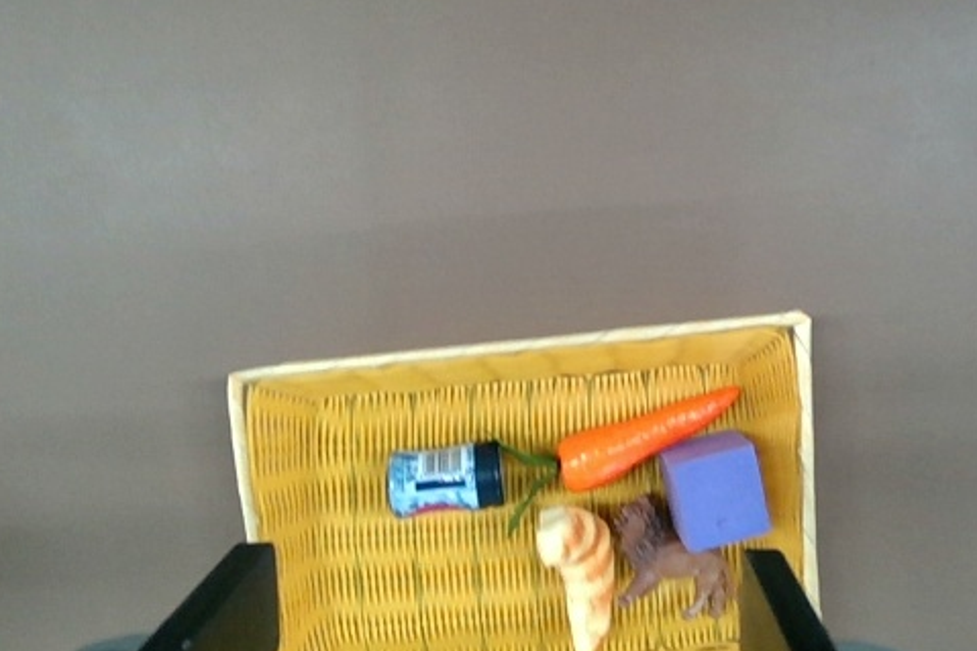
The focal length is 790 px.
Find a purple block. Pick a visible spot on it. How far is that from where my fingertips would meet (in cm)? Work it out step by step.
Where the fingertips would meet: at (517, 566), depth ≈ 16.4 cm
Purple block: at (712, 470), depth ≈ 53.1 cm
Ahead = object depth − fingertip depth = 53.1 − 16.4 = 36.7 cm
Right of the fingertips ≈ 10.7 cm
Down from the fingertips ≈ 6.9 cm
Total distance = √(ahead² + right² + down²) = √(36.7² + 10.7² + 6.9²) = 38.8 cm
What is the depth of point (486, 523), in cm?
58.8
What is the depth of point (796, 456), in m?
0.535
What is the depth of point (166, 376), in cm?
58.1
